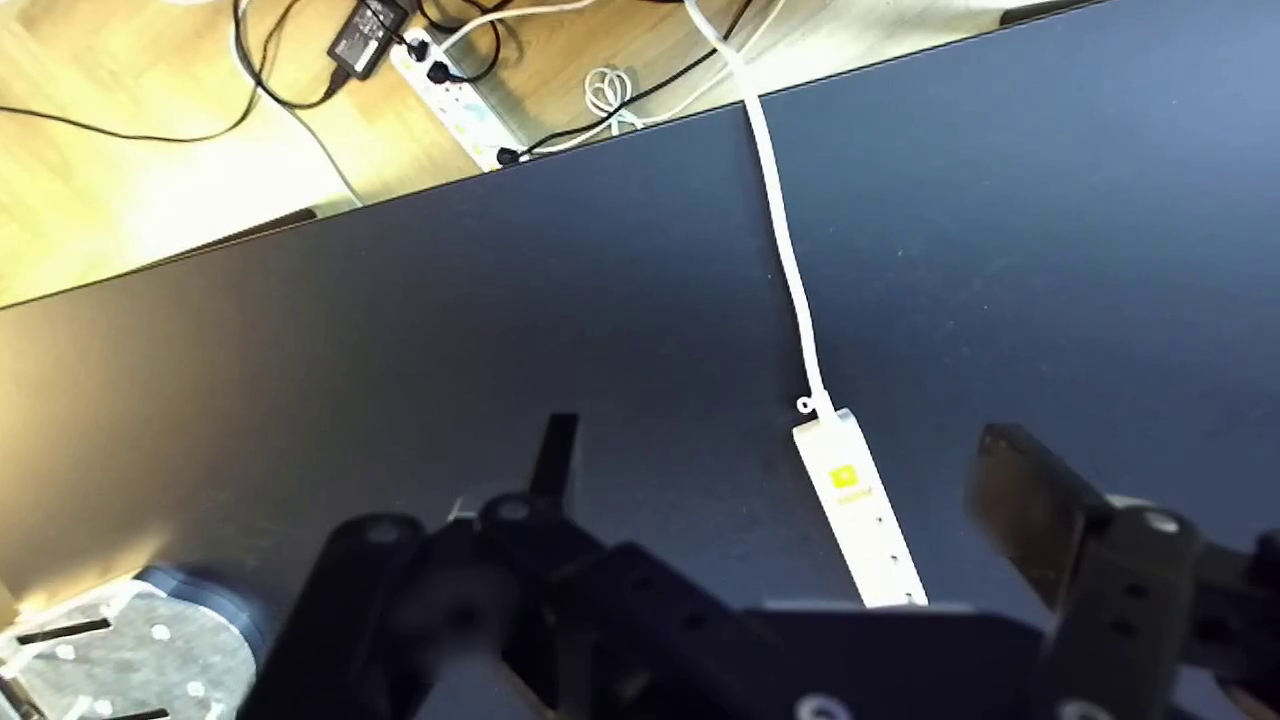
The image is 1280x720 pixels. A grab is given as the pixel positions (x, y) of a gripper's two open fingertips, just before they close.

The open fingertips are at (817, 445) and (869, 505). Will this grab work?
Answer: No

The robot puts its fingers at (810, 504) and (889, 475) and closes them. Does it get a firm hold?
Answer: Yes

